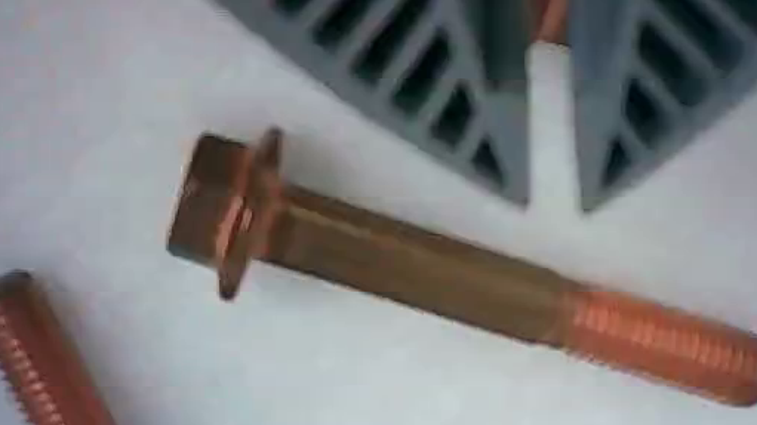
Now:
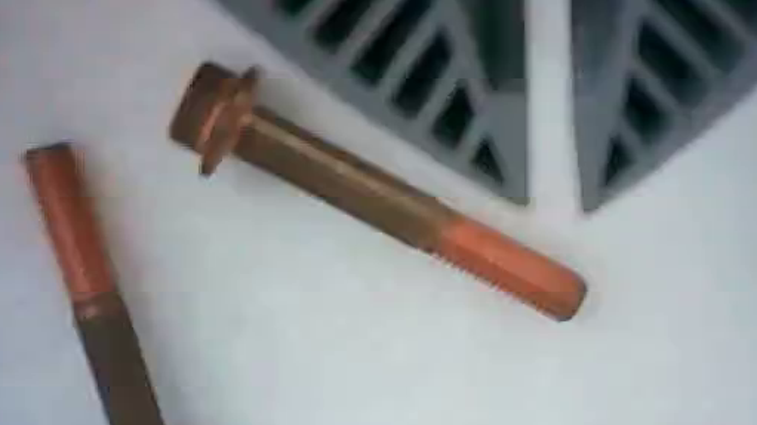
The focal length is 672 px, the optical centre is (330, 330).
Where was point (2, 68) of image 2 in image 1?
out of view
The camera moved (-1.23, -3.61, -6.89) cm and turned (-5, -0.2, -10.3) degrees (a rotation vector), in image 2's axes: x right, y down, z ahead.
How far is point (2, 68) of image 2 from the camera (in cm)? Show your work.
Same point in image 1: out of view, so can't triangulate
Depth ≈ 26.7 cm
